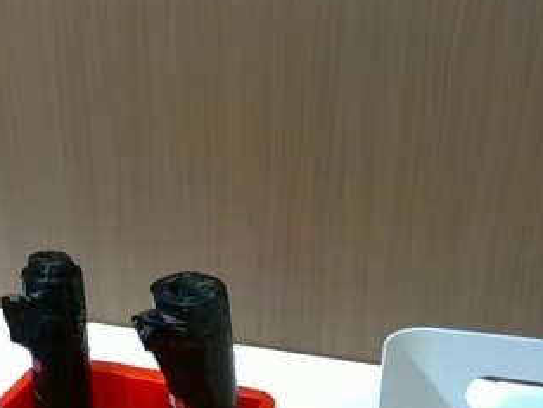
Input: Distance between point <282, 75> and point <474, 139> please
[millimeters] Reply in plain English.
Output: 160 mm or so.
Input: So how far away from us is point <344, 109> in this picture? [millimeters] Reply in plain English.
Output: Point <344, 109> sits about 568 mm away.
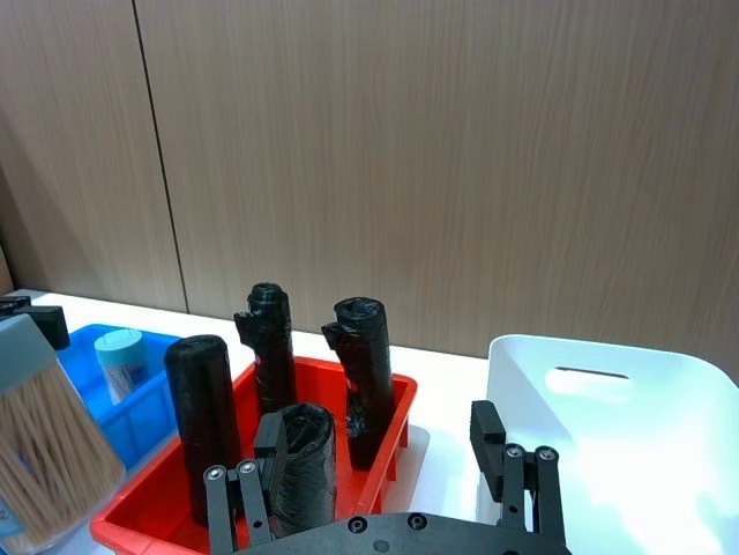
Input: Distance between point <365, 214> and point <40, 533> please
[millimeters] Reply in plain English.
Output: 485 mm or so.
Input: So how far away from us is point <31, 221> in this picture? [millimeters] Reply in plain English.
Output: Point <31, 221> sits about 783 mm away.
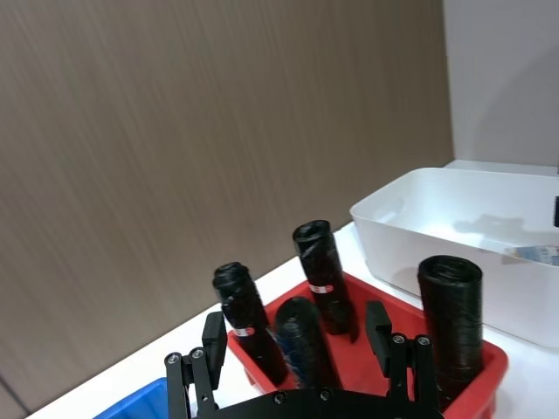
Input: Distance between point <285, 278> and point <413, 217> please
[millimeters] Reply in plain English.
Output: 251 mm or so.
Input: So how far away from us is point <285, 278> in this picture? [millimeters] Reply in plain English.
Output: Point <285, 278> sits about 619 mm away.
